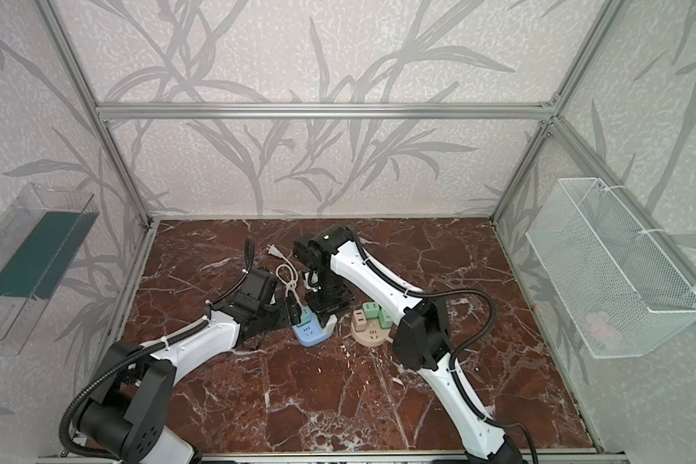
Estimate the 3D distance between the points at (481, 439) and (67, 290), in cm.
94.7
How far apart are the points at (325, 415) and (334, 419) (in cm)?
2.2
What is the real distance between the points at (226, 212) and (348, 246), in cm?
68.0
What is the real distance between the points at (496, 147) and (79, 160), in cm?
115.2
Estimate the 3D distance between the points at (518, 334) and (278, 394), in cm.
64.6
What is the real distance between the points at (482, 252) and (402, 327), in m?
0.684
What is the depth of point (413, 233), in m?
1.213
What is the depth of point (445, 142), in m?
1.073
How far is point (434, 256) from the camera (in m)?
1.151
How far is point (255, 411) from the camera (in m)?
0.847
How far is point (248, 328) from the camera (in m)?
0.665
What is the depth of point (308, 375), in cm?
90.5
